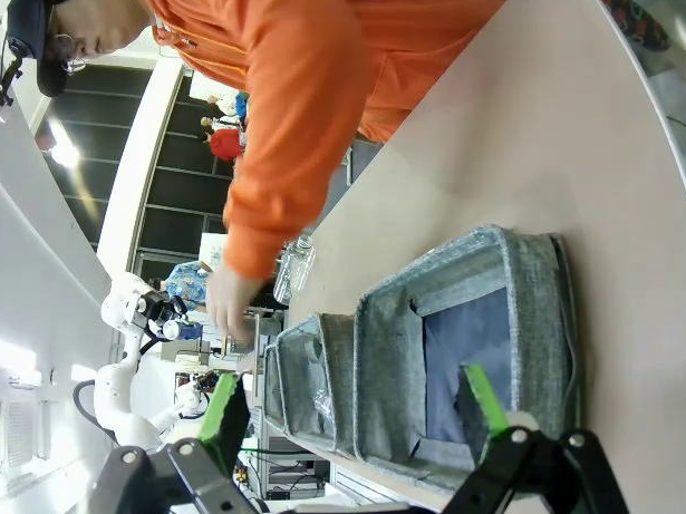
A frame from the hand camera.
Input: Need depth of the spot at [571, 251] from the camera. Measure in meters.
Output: Its depth is about 0.311 m.
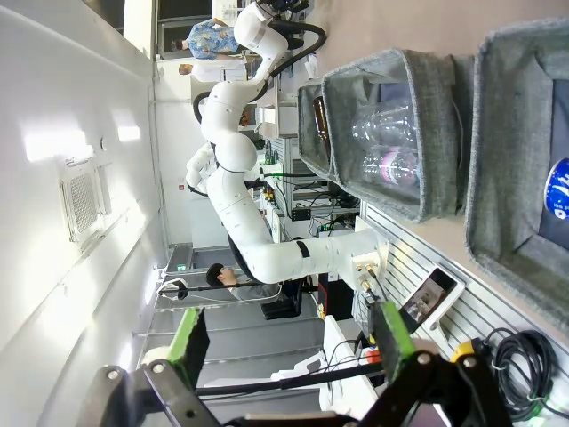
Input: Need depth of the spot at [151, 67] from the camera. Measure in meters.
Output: Its depth is about 4.924 m.
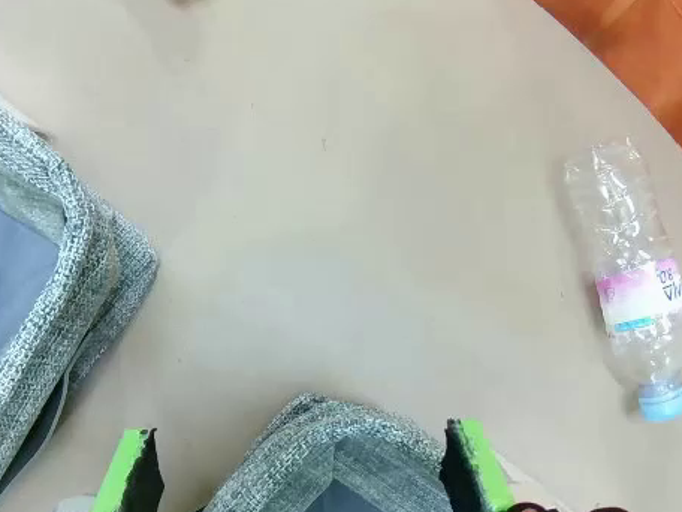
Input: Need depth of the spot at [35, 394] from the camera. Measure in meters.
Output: Its depth is about 0.157 m.
